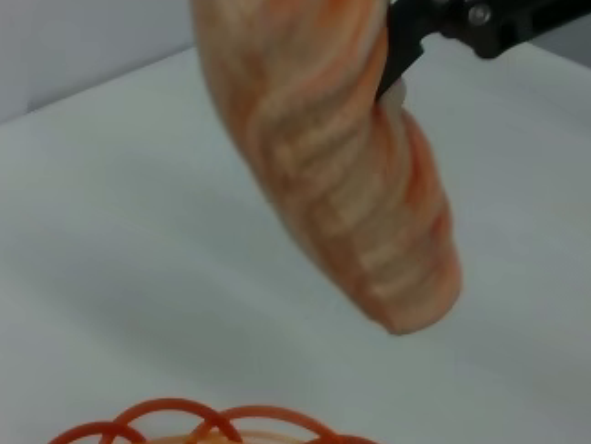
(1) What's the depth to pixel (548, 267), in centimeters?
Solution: 55.5 centimeters
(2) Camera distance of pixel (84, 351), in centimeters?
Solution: 40.8 centimeters
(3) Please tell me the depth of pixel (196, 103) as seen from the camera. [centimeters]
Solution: 61.0 centimeters
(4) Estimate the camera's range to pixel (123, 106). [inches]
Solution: 23.0 inches
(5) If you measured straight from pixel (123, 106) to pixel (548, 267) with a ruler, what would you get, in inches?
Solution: 9.0 inches
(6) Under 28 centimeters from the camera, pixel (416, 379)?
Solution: no
